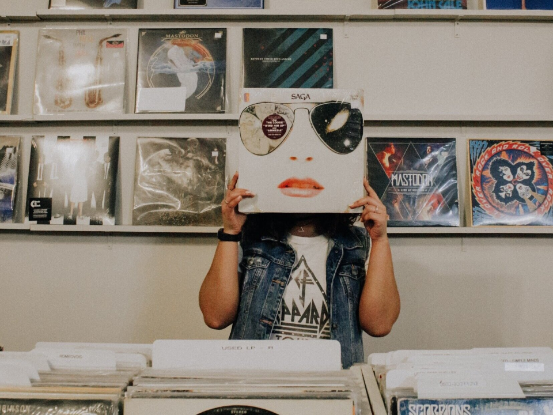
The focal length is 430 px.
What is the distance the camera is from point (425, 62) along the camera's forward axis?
183 cm

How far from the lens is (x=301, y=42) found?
6.03 feet

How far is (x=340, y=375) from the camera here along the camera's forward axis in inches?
22.1

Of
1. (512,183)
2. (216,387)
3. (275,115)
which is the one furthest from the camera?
(512,183)

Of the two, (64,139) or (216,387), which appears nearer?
(216,387)

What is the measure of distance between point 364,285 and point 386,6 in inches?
49.4

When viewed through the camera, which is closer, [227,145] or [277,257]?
[277,257]

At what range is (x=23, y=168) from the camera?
1981mm

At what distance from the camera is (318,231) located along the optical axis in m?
1.28

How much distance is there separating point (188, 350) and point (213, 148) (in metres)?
1.35

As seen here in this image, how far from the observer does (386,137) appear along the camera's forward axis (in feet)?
5.95

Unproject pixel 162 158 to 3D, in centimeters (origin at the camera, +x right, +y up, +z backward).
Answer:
(-49, 21, -189)

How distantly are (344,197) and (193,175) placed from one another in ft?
3.06

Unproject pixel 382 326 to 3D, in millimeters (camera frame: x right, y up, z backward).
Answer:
(304, -339, -1207)

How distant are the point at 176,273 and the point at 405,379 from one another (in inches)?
57.1

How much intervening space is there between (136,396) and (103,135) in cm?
159

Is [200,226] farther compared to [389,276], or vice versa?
[200,226]

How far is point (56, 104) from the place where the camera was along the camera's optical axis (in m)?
1.93

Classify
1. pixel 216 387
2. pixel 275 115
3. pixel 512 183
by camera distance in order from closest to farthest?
pixel 216 387 < pixel 275 115 < pixel 512 183

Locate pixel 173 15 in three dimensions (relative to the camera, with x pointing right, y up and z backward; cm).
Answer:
(-44, 82, -189)

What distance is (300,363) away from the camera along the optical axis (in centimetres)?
60

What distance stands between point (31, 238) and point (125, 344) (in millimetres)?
1471

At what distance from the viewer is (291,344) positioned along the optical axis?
600 millimetres
